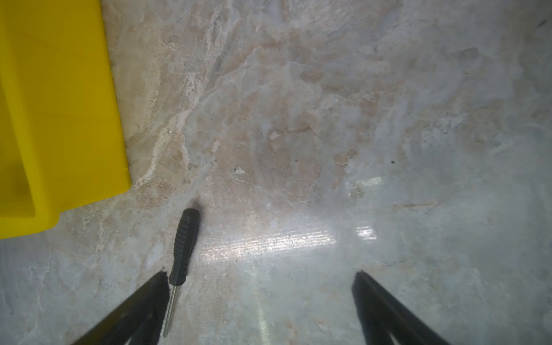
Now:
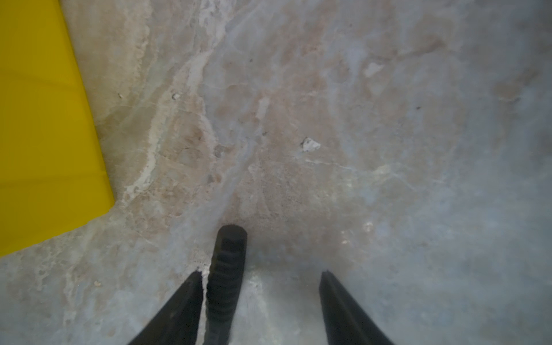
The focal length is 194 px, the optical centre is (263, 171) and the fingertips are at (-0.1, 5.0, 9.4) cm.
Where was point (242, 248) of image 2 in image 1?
[196, 221]
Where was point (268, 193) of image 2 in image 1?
[215, 194]
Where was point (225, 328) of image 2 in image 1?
[183, 263]
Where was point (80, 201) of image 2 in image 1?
[113, 184]
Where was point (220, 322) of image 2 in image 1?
[180, 257]
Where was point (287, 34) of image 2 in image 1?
[231, 108]
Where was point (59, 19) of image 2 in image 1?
[109, 78]
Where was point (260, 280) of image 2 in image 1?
[207, 242]
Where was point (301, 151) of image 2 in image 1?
[234, 174]
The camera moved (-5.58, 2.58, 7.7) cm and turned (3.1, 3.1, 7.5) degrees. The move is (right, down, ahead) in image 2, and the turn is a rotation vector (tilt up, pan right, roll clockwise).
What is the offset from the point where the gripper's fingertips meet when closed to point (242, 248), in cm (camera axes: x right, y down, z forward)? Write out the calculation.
Match in image 1: (196, 221)
Lens distortion: small
Without the rotation = (196, 221) rotated by (-3.1, -3.1, -7.5) degrees = (191, 243)
Disparity in x = 191 − 242 = -51 px
Pixels from centre = 191 − 263 = -72 px
Depth = (focal length × move right − pixels from centre × move ahead) / disparity = (194 × (-5.58) − (-72) × 7.7) / (-51) = (-1082.52 − (-554.4)) / (-51) = -528.12 / (-51) = 10.4 cm
Right of the camera ≈ -1.1 cm
Down from the camera ≈ 3.8 cm
Offset = (right, down, depth) − fingertips = (-1.1, 3.8, 10.4) − (-0.1, 5.0, 9.4) = (-1.0, -1.2, 1.0) cm
Would closing now pinch that exact spot? maybe
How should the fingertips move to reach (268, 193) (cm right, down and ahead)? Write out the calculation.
Match in image 1: (215, 194)
Lens distortion: small
Without the rotation = (215, 194) rotated by (-3.1, -3.1, -7.5) degrees = (207, 212)
Disparity in x = 207 − 268 = -61 px
Pixels from centre = 207 − 263 = -56 px
Depth = (focal length × move right − pixels from centre × move ahead) / disparity = (194 × (-5.58) − (-56) × 7.7) / (-61) = (-1082.52 − (-431.2)) / (-61) = -651.32 / (-61) = 10.7 cm
Right of the camera = (x − centre x) × depth / focal length = (268 − 263) × 10.7 / 194 = 0.3 cm
Down from the camera = (y − centre y) × depth / focal length = (193 − 171) × 10.7 / 194 = 1.2 cm
Offset = (right, down, depth) − fingertips = (0.3, 1.2, 10.7) − (-0.1, 5.0, 9.4) = (0.4, -3.8, 1.3) cm
Would closing now pinch that exact spot? no
